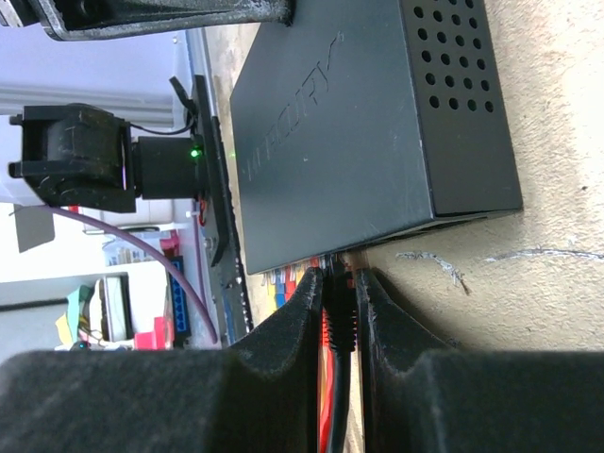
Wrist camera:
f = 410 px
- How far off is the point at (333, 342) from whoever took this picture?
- 0.134 m
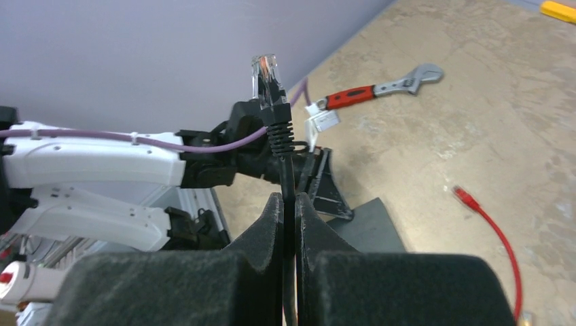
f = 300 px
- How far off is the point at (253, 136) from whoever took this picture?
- 0.397 m
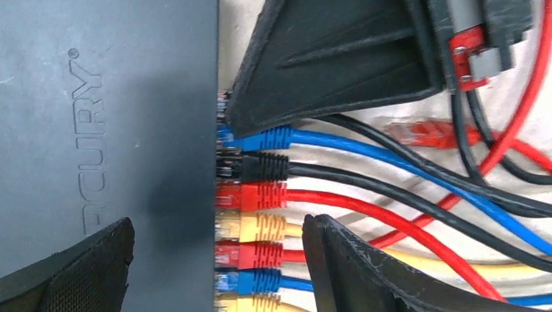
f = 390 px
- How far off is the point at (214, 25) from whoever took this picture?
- 0.143 m
